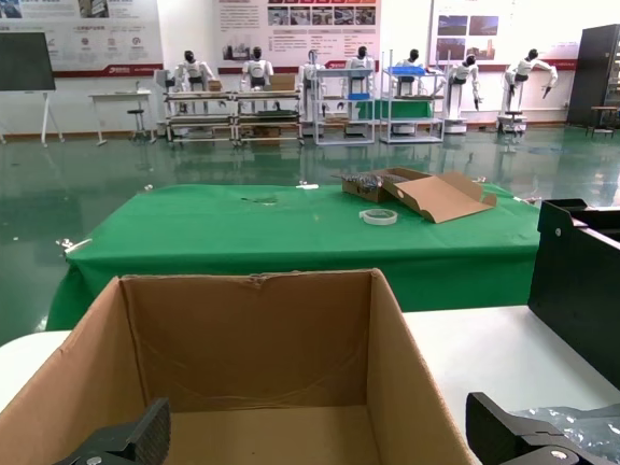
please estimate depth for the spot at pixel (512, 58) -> The spot at pixel (512, 58) sits about 738 centimetres away.
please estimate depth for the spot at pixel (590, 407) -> The spot at pixel (590, 407) sits about 44 centimetres away.
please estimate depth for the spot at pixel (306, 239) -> The spot at pixel (306, 239) sits about 94 centimetres away.
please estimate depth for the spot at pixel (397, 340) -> The spot at pixel (397, 340) sits about 31 centimetres away.
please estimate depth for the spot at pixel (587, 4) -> The spot at pixel (587, 4) sits about 709 centimetres away.
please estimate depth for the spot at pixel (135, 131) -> The spot at pixel (135, 131) sits about 708 centimetres away.
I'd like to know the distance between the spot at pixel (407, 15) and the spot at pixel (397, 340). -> Just about 805 centimetres.
